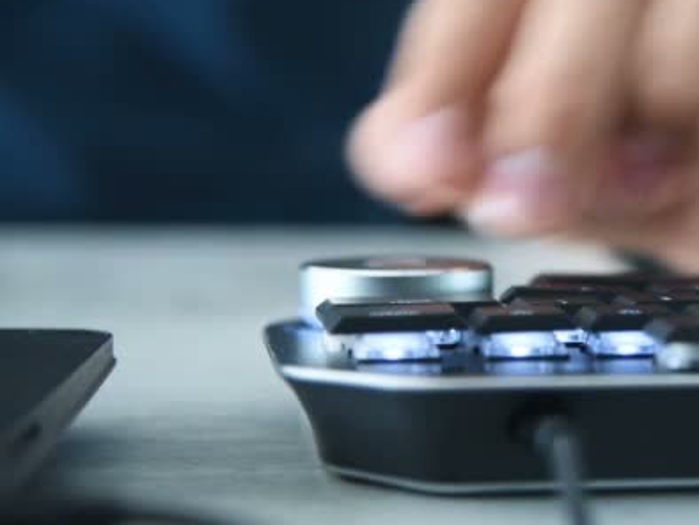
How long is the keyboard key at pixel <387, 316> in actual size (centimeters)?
2.0

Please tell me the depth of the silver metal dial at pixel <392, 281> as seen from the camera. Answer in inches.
11.4

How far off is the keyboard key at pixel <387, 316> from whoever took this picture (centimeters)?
25.5

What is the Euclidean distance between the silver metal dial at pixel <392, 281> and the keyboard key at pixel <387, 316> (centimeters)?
3.6

